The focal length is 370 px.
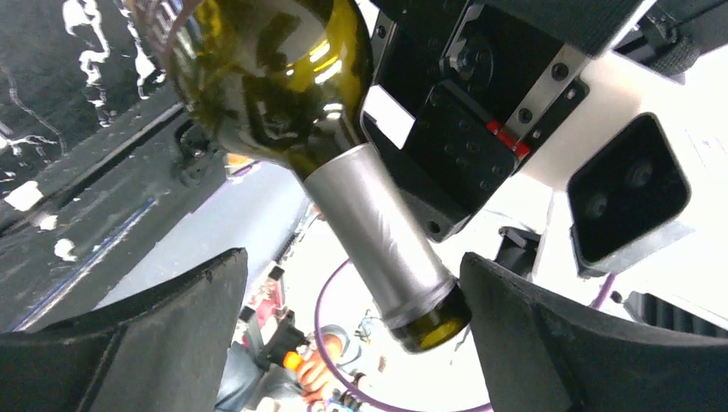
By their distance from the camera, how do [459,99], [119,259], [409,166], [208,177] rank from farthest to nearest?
[208,177]
[119,259]
[409,166]
[459,99]

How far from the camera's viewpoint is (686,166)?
107 millimetres

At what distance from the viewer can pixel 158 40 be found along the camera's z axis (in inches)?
4.78

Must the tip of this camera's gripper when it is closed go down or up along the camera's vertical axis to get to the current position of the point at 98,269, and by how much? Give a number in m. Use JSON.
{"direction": "down", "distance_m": 0.037}

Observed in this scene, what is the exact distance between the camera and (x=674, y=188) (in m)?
0.107

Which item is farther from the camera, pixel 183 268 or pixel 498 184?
pixel 183 268

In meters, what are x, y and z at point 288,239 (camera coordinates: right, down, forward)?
(-0.153, 0.067, 0.823)

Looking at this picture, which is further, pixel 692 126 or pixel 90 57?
pixel 90 57

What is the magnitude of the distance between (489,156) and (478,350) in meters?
0.078

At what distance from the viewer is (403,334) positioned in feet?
0.389

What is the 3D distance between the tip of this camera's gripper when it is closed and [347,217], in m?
0.030

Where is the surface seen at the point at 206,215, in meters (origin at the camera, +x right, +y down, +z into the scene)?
(-0.191, 0.007, 0.469)

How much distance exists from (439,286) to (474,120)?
0.074 metres

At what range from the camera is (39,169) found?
0.247 metres

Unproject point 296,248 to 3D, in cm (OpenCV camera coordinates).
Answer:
(-14.2, 9.1, 86.9)

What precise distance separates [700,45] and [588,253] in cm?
11.8

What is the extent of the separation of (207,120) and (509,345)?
11.8cm

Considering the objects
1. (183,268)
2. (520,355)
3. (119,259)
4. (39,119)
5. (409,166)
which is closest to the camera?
(520,355)

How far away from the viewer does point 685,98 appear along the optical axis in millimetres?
125

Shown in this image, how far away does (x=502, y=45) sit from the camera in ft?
0.468

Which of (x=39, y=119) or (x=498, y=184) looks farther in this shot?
(x=39, y=119)

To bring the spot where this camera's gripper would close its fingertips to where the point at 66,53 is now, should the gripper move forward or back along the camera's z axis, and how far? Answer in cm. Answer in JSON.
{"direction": "forward", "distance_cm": 8.0}

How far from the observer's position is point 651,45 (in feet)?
0.559

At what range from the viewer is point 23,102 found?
0.721ft

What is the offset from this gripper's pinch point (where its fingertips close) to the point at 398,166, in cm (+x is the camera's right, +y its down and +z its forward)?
(2.2, -3.8, 3.0)

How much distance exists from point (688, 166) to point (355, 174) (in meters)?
0.099

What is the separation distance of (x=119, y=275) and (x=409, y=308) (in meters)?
0.358
